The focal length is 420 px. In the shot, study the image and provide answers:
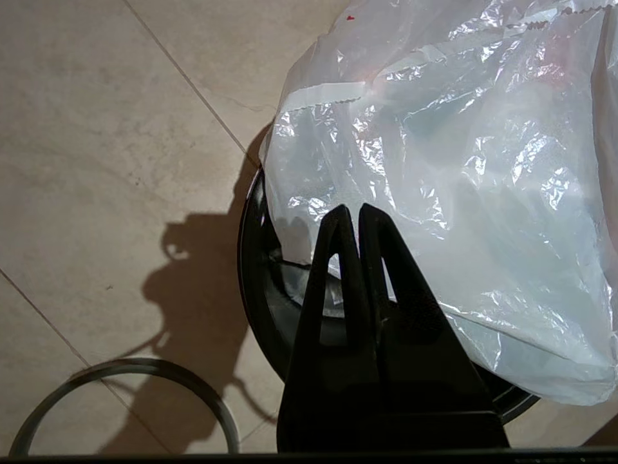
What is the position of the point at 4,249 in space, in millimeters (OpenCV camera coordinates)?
(-346, 20, 477)

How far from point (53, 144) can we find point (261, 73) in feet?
0.845

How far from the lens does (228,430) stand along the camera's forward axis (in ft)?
1.661

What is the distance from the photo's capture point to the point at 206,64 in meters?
0.515

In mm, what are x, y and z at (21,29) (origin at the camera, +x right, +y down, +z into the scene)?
(-324, -228, 476)

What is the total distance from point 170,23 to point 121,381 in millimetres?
432

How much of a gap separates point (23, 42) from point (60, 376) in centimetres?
38.4

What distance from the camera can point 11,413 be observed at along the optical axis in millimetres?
472

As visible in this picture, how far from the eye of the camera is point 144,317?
503 mm

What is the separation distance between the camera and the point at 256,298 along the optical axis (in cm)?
26.3

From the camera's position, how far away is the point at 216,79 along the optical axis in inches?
20.33

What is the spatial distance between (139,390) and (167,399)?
0.114 feet

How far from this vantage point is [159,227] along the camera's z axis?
0.506 meters

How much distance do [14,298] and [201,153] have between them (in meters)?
0.269

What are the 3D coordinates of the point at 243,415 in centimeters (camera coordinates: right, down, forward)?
(-8.1, 22.7, 51.4)

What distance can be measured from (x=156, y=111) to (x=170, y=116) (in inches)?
0.66

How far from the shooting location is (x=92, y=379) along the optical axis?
19.12 inches

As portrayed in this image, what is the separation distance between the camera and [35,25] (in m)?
0.479
